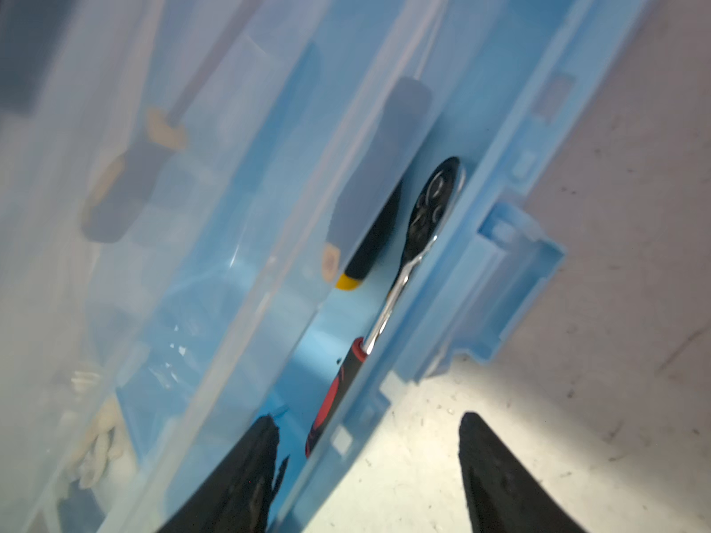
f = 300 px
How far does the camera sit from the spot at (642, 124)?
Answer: 9.6 centimeters
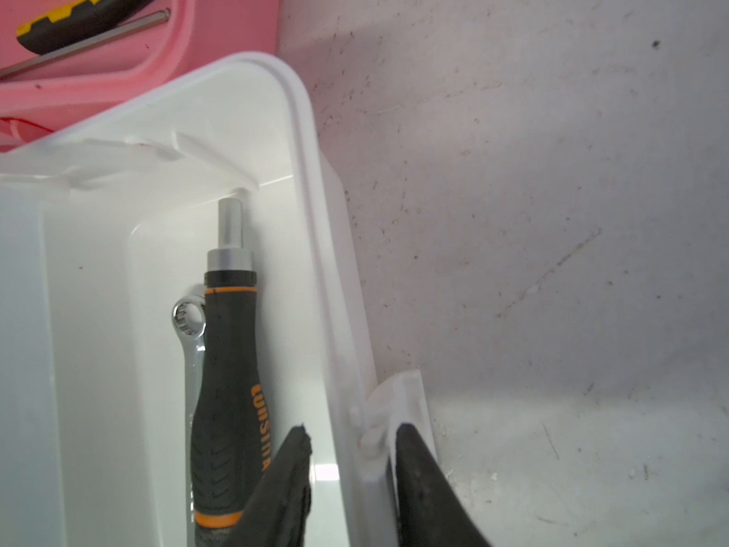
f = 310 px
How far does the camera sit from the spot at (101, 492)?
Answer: 15.2 centimeters
